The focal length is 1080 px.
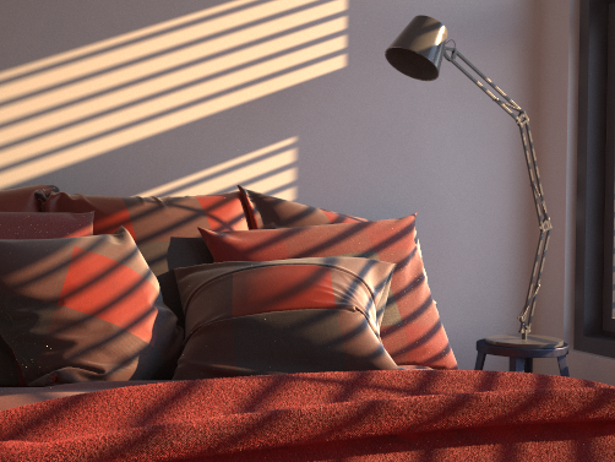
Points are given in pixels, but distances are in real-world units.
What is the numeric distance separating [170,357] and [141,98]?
3.76ft

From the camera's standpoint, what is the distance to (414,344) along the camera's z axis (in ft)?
10.6

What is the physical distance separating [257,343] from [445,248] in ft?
5.20

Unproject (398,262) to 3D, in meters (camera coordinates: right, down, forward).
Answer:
(0.29, 0.10, 3.40)

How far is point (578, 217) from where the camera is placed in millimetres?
4245

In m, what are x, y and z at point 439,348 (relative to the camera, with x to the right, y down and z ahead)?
(0.40, 0.36, 3.28)

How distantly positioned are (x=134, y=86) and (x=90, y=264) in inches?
37.6

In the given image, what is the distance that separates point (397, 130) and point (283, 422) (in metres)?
2.46

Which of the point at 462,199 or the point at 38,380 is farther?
the point at 462,199

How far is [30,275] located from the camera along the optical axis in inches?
112

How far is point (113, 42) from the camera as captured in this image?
146 inches

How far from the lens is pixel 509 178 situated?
4353 mm

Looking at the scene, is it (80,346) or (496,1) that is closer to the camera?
(80,346)

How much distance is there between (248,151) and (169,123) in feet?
1.00

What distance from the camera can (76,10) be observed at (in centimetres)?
364

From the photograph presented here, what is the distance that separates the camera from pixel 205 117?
3835 millimetres

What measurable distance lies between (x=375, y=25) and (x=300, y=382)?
218 cm

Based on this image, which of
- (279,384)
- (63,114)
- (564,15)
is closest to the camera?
(279,384)

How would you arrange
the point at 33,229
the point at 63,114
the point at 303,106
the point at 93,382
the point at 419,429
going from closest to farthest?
the point at 419,429 → the point at 93,382 → the point at 33,229 → the point at 63,114 → the point at 303,106

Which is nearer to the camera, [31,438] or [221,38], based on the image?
[31,438]

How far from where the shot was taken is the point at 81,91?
3662 mm

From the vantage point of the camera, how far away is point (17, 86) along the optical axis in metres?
3.58

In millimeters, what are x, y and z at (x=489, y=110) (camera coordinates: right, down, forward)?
(728, -481, 4303)
